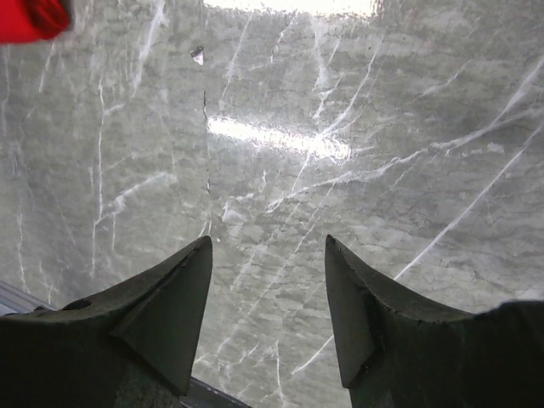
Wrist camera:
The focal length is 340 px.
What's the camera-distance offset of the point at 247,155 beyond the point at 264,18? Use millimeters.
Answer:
50
